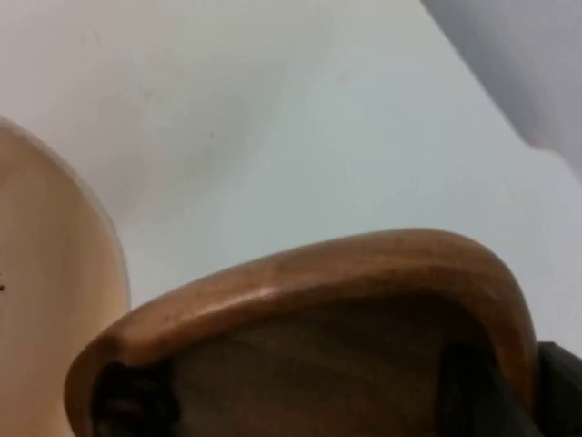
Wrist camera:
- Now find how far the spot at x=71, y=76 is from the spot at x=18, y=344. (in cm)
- 15 centimetres
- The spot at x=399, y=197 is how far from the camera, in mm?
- 442 millimetres
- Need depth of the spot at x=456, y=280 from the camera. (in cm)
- 10 centimetres
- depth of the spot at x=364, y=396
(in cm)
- 13 centimetres
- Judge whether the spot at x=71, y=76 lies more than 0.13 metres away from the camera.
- yes
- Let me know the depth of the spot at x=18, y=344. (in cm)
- 31 centimetres
